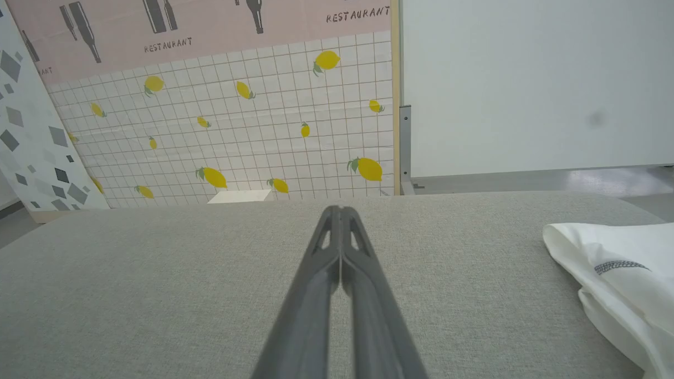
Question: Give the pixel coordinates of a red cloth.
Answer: not in frame

